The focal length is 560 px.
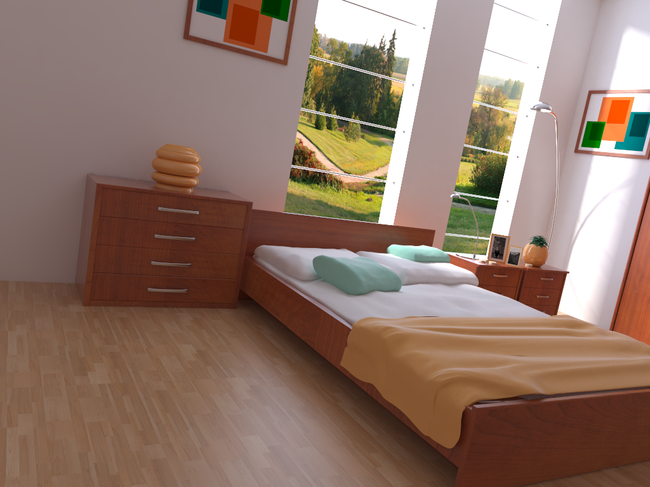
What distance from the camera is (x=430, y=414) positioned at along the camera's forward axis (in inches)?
70.2

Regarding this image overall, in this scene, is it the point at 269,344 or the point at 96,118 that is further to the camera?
the point at 96,118

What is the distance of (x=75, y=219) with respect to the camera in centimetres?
308

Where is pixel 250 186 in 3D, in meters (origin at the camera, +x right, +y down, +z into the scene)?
(-0.47, -0.36, 3.53)

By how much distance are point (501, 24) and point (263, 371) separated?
17.6 ft

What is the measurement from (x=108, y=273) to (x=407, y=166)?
2211 millimetres

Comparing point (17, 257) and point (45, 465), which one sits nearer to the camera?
point (45, 465)

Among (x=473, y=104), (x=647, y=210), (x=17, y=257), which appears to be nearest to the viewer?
(x=17, y=257)

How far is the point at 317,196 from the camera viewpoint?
611 centimetres

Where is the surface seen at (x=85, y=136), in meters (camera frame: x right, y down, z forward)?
(-1.28, -0.58, 3.02)

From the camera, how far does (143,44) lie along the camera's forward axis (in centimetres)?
306

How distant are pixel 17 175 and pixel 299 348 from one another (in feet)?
5.60

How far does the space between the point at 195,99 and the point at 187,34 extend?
1.16 feet

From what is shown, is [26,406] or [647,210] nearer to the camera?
[26,406]

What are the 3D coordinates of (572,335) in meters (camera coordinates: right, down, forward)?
(1.14, 0.42, 2.58)

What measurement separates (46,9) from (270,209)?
1628 mm

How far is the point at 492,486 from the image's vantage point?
1758mm

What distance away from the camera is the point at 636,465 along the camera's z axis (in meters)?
2.14

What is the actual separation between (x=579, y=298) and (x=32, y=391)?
410cm

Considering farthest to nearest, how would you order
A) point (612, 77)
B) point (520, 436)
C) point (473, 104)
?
point (473, 104) → point (612, 77) → point (520, 436)

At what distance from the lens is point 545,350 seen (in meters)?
2.27

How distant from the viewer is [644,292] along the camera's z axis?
3692 mm

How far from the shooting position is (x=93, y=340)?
7.87 feet
